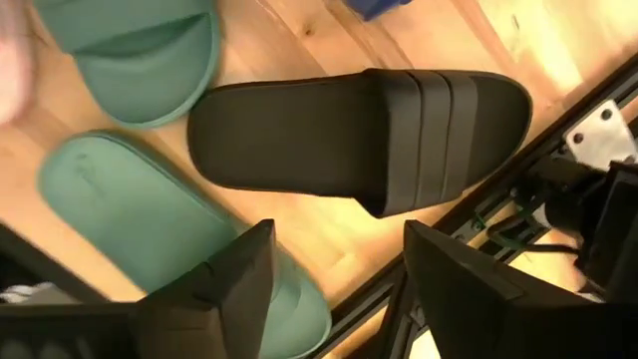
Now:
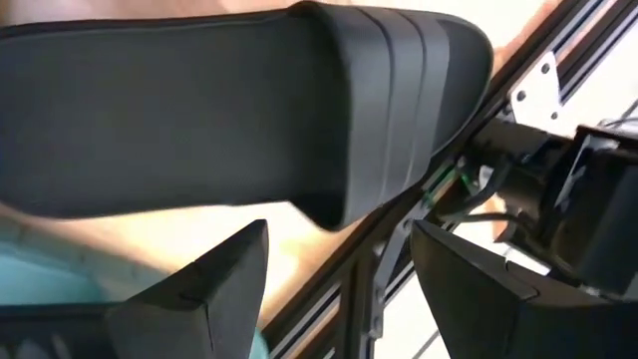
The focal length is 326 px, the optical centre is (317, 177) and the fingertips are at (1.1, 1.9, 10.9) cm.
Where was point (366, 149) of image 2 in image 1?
[404, 160]
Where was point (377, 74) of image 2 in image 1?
[410, 113]
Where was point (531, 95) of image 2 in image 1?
[590, 138]
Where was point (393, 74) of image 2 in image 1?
[423, 112]
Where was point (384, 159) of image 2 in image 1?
[420, 169]
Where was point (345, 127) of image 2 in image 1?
[386, 146]
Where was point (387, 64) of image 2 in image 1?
[418, 106]
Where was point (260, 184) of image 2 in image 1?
[331, 184]
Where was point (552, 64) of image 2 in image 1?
[615, 111]
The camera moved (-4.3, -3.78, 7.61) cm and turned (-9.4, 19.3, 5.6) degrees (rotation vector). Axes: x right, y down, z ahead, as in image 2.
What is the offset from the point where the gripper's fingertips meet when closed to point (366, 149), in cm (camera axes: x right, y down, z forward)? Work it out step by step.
Same point in image 1: (404, 160)
Lens distortion: small
With the camera's turn undone = (404, 160) rotated by (9.4, -19.3, -5.6) degrees = (288, 103)
Parallax in x = 288 - 366 = -78 px
Pixels from centre = 288 - 317 = -29 px
Depth = (focal length * move right - pixels from centre * move ahead) / parallax = (326 * (-4.3) - (-29) * 7.61) / (-78) = (-1401.8 - (-220.69)) / (-78) = -1181.11 / (-78) = 15.1 cm
Right of the camera = (x - centre x) * depth / focal length = (366 - 317) * 15.1 / 326 = 2.3 cm
Down from the camera = (y - centre y) * depth / focal length = (149 - 177) * 15.1 / 326 = -1.3 cm
From the fingertips = (right, down, depth) - fingertips = (2.3, -1.3, 15.1) - (1.1, 1.9, 10.9) = (1.2, -3.2, 4.2) cm
Between the fingers? no
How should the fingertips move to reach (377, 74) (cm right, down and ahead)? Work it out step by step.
Same point in image 1: (410, 113)
Lens distortion: small
With the camera's turn undone = (410, 113) rotated by (9.4, -19.3, -5.6) degrees = (290, 54)
Parallax in x = 290 - 377 = -87 px
Pixels from centre = 290 - 317 = -27 px
Depth = (focal length * move right - pixels from centre * move ahead) / parallax = (326 * (-4.3) - (-27) * 7.61) / (-87) = (-1401.8 - (-205.47)) / (-87) = -1196.33 / (-87) = 13.8 cm
Right of the camera = (x - centre x) * depth / focal length = (377 - 317) * 13.8 / 326 = 2.5 cm
Down from the camera = (y - centre y) * depth / focal length = (74 - 177) * 13.8 / 326 = -4.4 cm
From the fingertips = (right, down, depth) - fingertips = (2.5, -4.4, 13.8) - (1.1, 1.9, 10.9) = (1.4, -6.3, 2.9) cm
Between the fingers? no
